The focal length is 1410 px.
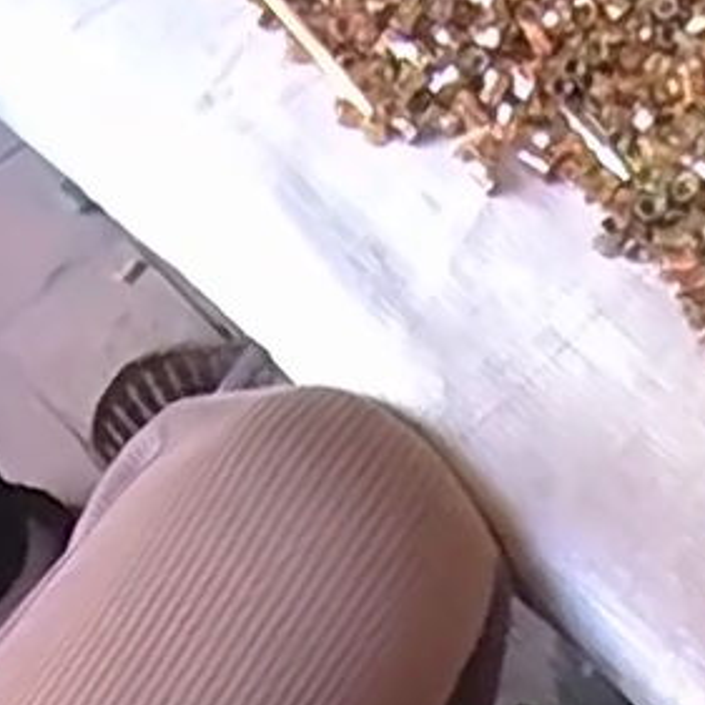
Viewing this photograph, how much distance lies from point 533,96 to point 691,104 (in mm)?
50

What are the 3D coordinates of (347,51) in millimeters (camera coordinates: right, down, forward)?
(-2, -102, 472)

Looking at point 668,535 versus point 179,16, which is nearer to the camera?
point 668,535

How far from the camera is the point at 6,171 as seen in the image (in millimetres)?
1022

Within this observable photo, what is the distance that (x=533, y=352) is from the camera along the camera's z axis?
16.36 inches

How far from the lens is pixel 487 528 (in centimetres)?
39.4

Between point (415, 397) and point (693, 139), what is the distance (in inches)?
4.83

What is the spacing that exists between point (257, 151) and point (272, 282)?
0.186 feet

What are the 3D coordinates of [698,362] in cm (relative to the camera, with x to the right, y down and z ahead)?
(10.1, 0.3, 41.4)

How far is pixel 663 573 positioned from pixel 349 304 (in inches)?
4.70

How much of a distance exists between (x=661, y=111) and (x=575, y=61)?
0.032 m

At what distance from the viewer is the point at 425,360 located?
1.354ft

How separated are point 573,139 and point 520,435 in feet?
0.355

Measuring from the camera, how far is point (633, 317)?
42.3 cm

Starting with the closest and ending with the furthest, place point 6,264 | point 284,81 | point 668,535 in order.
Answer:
point 668,535 → point 284,81 → point 6,264

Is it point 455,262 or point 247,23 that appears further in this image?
point 247,23

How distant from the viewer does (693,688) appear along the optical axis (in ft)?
1.182

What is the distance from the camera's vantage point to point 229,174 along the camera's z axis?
0.451 m

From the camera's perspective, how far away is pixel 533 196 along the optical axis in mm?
445

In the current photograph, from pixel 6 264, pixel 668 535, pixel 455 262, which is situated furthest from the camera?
pixel 6 264

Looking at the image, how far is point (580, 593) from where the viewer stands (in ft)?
1.255

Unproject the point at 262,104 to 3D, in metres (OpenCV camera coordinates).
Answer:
(-0.031, -0.084, 0.474)

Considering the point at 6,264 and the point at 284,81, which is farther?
the point at 6,264
